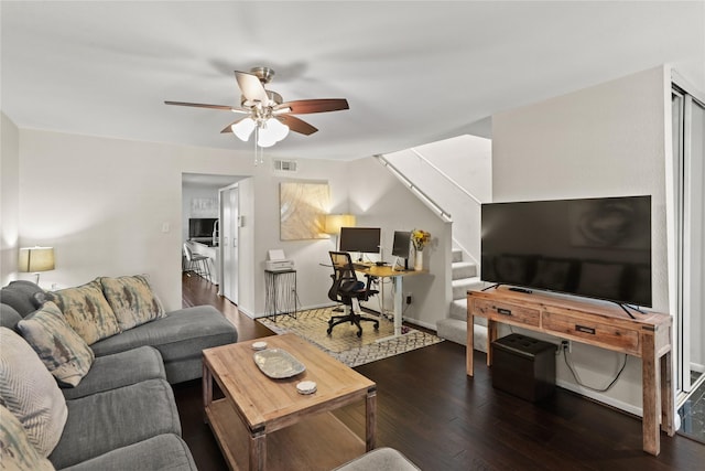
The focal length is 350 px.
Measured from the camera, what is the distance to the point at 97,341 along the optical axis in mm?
2695

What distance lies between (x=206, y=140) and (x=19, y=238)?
83.8 inches

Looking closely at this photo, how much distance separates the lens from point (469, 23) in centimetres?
181

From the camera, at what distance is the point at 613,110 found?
2557 mm

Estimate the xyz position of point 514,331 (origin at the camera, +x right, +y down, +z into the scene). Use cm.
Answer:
(151, 89, 320)

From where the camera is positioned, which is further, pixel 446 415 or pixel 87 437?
pixel 446 415

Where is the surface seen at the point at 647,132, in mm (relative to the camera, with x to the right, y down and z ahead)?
(2041, -710, 2393)

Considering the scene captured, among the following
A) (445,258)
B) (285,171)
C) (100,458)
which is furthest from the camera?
(285,171)

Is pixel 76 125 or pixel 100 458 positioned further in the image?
pixel 76 125

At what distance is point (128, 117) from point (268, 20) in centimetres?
227

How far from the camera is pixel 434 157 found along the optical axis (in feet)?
19.1

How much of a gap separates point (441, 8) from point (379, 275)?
290 centimetres

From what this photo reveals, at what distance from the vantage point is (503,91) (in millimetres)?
2730

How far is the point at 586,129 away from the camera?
269 centimetres

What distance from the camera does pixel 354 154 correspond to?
530 centimetres

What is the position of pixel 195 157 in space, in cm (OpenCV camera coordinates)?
(-207, -103, 455)

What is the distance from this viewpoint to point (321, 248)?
5.72m

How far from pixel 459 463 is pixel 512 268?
63.6 inches

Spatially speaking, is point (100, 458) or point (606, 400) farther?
point (606, 400)

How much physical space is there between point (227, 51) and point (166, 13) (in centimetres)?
40

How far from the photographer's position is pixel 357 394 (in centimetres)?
192

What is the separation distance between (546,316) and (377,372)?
155 cm

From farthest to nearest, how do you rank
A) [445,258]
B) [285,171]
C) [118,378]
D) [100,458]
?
1. [285,171]
2. [445,258]
3. [118,378]
4. [100,458]
